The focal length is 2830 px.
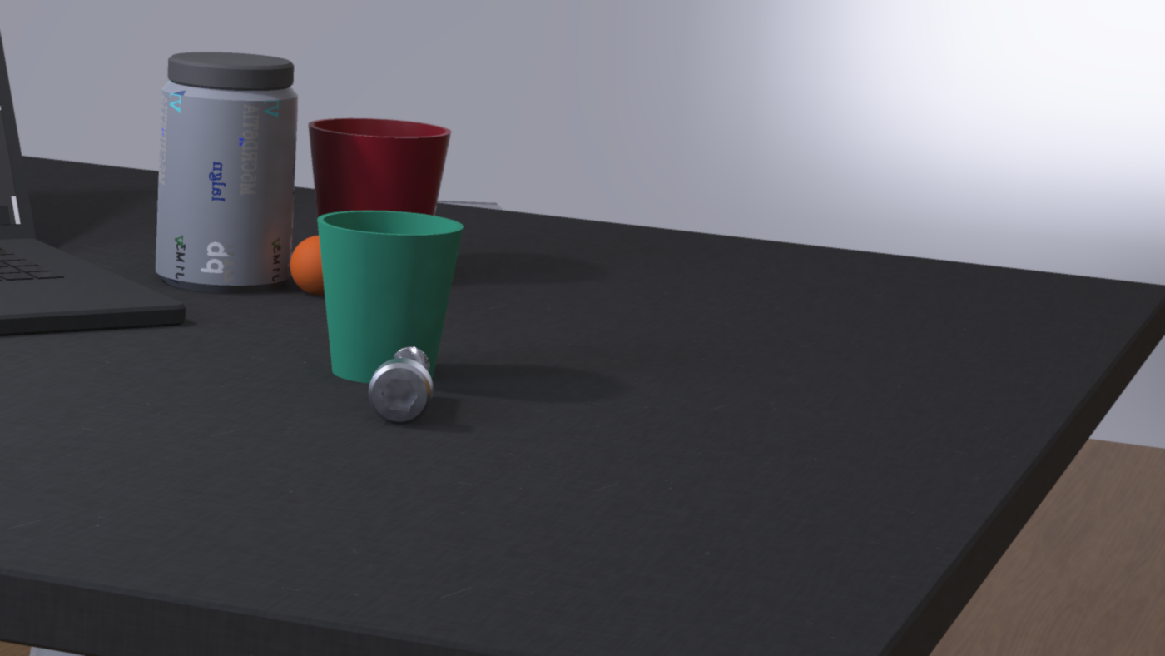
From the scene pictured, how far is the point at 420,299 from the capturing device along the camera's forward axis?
4.810 feet

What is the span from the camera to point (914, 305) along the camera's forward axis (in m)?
1.80

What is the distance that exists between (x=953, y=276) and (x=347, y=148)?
0.45 meters

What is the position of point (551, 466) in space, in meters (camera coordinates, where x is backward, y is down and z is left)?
(-1.324, 0.065, 0.015)

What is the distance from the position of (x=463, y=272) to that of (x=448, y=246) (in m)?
0.35

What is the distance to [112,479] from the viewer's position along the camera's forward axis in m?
1.25

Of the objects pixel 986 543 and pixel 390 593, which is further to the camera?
pixel 986 543

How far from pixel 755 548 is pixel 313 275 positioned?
55.2cm

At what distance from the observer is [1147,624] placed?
14.683 feet

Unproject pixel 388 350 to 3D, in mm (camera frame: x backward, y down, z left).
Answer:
(-1469, 12, 101)

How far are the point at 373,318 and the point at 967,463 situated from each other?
1.036 feet

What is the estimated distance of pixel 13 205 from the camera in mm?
1770

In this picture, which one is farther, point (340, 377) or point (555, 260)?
point (555, 260)

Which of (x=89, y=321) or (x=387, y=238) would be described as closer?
(x=387, y=238)

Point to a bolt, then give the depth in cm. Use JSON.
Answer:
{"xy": [402, 387], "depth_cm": 139.0}

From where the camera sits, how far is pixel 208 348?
1537 millimetres

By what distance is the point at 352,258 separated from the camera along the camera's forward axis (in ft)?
4.78

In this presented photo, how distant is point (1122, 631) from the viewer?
443.1 cm
